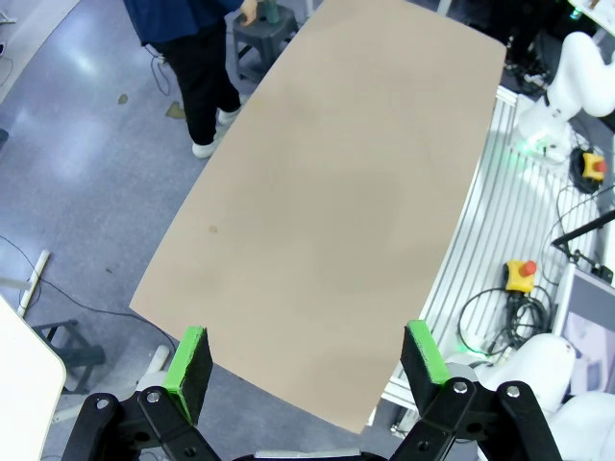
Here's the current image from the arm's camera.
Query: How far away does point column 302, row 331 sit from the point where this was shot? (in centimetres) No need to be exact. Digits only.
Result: 72
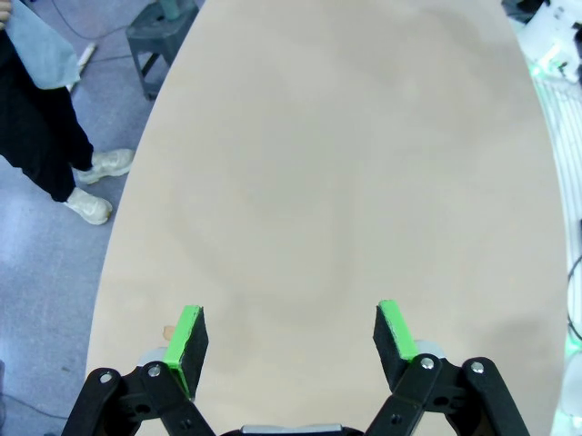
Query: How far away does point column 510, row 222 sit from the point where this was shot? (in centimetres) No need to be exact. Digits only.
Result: 36
